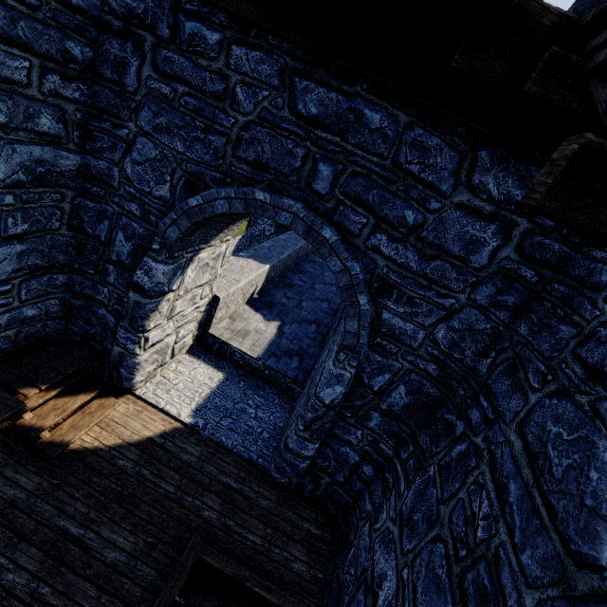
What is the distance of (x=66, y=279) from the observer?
487 centimetres

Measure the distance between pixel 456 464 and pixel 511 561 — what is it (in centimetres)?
112

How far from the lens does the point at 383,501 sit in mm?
4391

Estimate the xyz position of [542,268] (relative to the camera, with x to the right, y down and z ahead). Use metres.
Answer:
(2.56, -0.37, 3.25)

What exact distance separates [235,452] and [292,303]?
571 centimetres

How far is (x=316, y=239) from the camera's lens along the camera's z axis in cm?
372

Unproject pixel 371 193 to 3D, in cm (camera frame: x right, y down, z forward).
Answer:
(78, -126, 348)

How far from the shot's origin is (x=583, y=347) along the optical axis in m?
2.57

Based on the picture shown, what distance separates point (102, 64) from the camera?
3.65m

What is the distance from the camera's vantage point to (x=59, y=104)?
11.9 ft

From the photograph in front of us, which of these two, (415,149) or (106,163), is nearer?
(415,149)

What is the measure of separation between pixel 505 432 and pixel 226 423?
473 centimetres

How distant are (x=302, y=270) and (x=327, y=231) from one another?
32.7 ft

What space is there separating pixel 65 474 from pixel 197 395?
2.37 m

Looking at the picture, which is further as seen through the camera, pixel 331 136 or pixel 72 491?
pixel 72 491

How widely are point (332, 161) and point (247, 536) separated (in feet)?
17.3

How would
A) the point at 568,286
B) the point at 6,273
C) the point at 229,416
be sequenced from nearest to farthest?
the point at 568,286 → the point at 6,273 → the point at 229,416

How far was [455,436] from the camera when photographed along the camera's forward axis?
3582mm

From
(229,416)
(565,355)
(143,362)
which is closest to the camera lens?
(565,355)

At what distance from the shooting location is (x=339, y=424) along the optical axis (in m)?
4.74

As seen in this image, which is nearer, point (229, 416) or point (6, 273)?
point (6, 273)

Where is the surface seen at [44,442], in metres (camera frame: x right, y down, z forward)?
(-3.67, 1.96, 4.29)

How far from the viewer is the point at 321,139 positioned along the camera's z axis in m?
3.41
